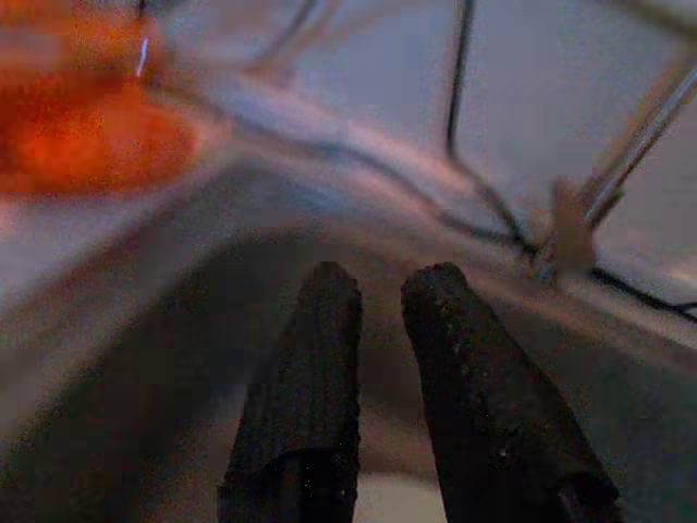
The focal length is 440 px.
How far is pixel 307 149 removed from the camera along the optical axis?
371mm

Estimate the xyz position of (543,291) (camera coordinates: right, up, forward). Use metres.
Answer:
(0.152, -0.030, 0.337)

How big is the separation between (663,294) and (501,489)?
1.401 feet

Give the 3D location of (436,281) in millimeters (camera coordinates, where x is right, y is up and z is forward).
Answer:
(18, -6, 91)

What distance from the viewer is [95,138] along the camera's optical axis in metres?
0.226

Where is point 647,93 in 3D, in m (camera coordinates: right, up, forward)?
(0.214, 0.114, 0.310)

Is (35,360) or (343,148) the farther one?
(343,148)

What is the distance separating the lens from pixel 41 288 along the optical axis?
0.164 meters

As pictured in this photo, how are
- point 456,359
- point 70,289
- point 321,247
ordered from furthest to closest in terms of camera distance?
point 321,247 > point 70,289 > point 456,359

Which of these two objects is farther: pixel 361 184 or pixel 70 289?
pixel 361 184

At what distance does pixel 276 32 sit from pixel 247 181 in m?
0.127

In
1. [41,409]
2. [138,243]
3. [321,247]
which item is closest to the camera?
[41,409]

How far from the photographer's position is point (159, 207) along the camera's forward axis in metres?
0.235

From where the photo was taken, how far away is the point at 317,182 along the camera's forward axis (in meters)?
0.338

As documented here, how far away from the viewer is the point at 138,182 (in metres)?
0.230

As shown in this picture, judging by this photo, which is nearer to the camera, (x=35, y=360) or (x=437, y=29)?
(x=35, y=360)

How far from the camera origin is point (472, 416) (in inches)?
2.50

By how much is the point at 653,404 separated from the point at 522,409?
13.83 inches

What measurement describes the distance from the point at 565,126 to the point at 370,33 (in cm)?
16.6

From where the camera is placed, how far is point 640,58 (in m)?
0.308

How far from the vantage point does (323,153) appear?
0.371m

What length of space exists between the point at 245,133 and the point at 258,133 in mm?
11

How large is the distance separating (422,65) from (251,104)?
14.2 cm
